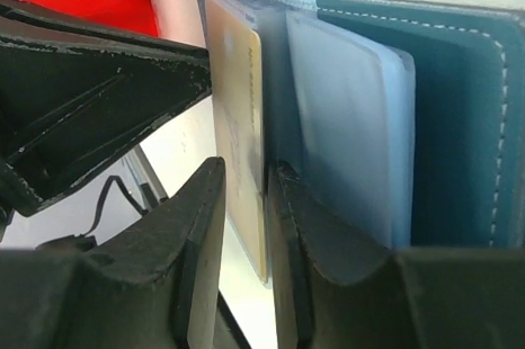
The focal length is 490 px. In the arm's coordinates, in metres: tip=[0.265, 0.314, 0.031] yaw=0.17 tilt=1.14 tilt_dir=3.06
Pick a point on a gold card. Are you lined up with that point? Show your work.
Gold card: pixel (236, 100)
Spot straight below the gripper: (251, 168)
Offset right in the picture ≈ -0.015 m
Offset up in the picture ≈ 0.015 m
Picture right, in the arm's axes = (cos(yaw), sin(yaw)) = (cos(0.17), sin(0.17)) = (0.986, 0.169)
Picture up, in the arm's axes = (-sin(yaw), cos(yaw)) = (-0.169, 0.986)
Move = offset right × picture right + offset up × picture up = -0.015 × (0.986, 0.169) + 0.015 × (-0.169, 0.986) = (-0.017, 0.012) m
Target = tip + move = (0.265, 0.314) + (-0.017, 0.012) = (0.248, 0.326) m
Distance to move = √((-0.017)² + 0.012²) = 0.021 m
Lined up (within 0.02 m)? 0.021 ≥ 0.02, so no
